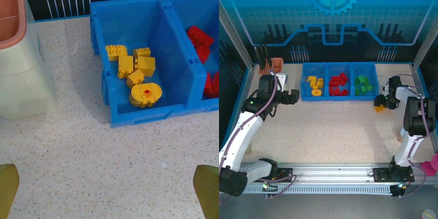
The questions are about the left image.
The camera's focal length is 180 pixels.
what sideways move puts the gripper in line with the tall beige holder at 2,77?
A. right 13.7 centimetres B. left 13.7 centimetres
B. left 13.7 centimetres
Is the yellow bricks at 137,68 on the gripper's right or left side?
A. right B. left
A. right
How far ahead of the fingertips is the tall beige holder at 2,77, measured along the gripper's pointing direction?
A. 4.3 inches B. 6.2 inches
B. 6.2 inches
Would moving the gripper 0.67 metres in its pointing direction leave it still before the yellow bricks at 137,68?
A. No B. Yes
A. No
